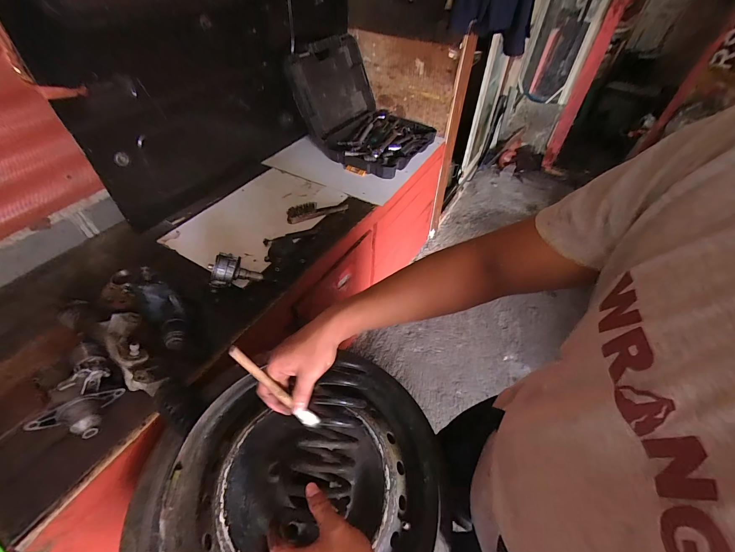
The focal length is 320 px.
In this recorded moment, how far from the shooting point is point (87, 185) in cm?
89.3

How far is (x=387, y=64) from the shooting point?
1.358m

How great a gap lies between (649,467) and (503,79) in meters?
2.501

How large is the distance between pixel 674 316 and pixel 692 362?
2.7cm

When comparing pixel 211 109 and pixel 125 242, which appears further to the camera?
pixel 211 109

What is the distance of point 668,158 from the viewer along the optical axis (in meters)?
0.226

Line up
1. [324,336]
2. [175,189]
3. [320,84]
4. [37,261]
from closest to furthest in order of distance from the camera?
[324,336], [37,261], [175,189], [320,84]

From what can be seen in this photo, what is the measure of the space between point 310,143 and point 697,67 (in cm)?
205.8

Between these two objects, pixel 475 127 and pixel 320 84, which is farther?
pixel 475 127

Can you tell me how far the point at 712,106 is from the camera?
67.32 inches

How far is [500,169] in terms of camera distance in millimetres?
2419

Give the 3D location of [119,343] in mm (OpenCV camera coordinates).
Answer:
(-550, 150, 704)

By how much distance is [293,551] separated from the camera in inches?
13.46

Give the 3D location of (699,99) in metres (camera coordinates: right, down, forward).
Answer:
(1.802, -0.956, 1.723)

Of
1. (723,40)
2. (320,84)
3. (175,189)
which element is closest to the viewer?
(175,189)

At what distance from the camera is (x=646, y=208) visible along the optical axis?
230 mm

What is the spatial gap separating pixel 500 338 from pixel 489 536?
121.3 cm

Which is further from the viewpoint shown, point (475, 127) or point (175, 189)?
point (475, 127)

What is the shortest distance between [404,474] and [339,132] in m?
1.214

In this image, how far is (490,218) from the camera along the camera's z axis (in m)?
2.084

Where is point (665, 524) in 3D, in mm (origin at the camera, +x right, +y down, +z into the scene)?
(161, 134, 171)

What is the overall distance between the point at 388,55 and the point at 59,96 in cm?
111.9

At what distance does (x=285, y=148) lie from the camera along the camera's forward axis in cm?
131.3
